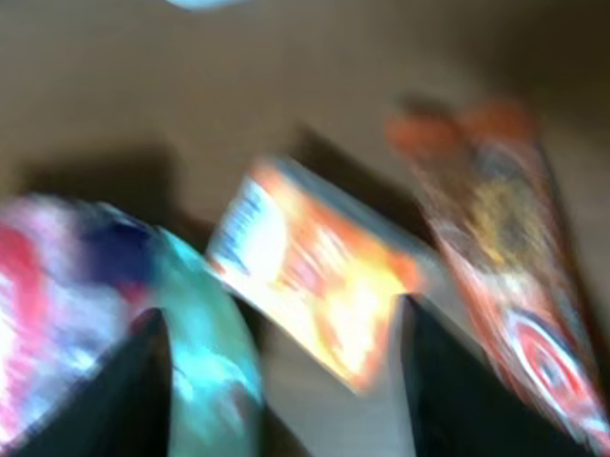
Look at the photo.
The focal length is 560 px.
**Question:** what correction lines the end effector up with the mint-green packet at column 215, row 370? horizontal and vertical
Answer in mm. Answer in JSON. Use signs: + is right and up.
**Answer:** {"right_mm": -21, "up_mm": -93}

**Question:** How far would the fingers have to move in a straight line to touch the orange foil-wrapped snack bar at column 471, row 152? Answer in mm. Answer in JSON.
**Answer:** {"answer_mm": 143}

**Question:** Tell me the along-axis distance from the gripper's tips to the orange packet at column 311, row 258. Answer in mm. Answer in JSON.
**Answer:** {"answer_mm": 97}

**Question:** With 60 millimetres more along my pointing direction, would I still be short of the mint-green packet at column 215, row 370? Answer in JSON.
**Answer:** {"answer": true}

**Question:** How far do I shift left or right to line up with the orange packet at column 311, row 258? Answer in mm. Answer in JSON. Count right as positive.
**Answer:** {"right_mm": 15}

